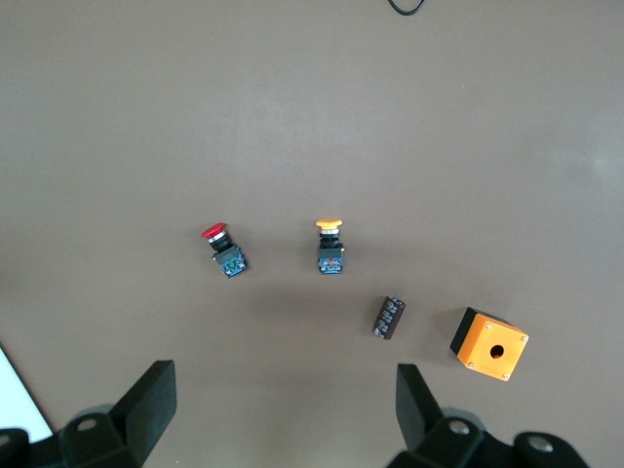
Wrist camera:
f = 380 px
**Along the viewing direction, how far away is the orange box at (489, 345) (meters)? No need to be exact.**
Approx. 0.55 m.

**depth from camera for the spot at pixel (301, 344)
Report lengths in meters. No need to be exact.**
Approx. 0.61 m.

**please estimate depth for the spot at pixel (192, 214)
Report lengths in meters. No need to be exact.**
Approx. 0.57 m.

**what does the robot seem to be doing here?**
The open gripper is over a few loose parts on a table, probably for a pick or assembly job, but nothing is being held yet.

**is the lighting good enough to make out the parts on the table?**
Yes, the light is soft and fairly even, and the parts are easy to make out.

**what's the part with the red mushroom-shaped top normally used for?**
It's a push button of the kind normally used as an emergency stop on a machine.

